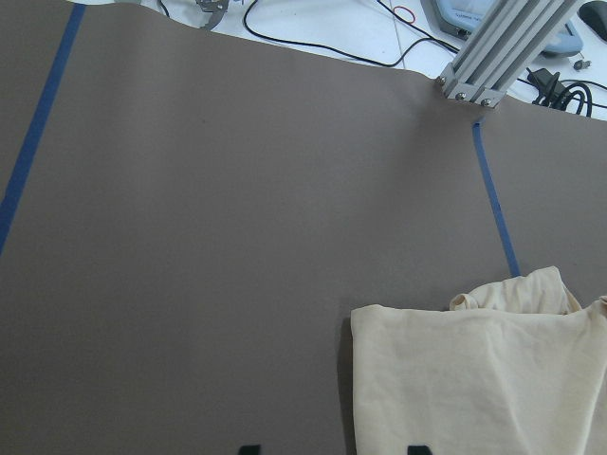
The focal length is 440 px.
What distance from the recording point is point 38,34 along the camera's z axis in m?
0.368

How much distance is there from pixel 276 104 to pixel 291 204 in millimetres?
109

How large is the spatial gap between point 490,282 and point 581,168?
22.7 centimetres

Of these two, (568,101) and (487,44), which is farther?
(568,101)

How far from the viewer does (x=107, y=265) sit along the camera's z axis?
0.954 ft

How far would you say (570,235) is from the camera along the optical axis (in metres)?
0.433

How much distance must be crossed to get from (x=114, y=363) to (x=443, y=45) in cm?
69.7

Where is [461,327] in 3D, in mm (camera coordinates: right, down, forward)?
(120, 74, 336)

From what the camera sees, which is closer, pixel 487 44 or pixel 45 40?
pixel 45 40

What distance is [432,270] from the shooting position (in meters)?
0.364

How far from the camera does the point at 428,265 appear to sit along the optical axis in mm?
365

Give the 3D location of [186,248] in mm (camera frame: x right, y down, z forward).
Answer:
(-83, 13, 312)

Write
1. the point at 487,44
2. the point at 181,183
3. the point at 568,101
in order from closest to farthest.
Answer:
the point at 181,183
the point at 487,44
the point at 568,101

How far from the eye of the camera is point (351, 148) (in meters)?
0.407

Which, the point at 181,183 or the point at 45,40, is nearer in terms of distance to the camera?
the point at 181,183

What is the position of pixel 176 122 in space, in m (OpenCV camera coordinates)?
(-0.105, -0.089, 0.365)

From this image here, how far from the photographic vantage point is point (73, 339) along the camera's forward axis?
26.3 cm

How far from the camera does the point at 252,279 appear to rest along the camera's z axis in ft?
1.032

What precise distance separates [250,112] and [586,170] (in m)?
0.381

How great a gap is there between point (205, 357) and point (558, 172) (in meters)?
0.417

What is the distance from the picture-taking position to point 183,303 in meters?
0.292

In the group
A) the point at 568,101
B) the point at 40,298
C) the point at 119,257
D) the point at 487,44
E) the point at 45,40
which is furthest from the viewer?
the point at 568,101

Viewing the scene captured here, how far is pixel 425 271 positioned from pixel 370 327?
0.076m
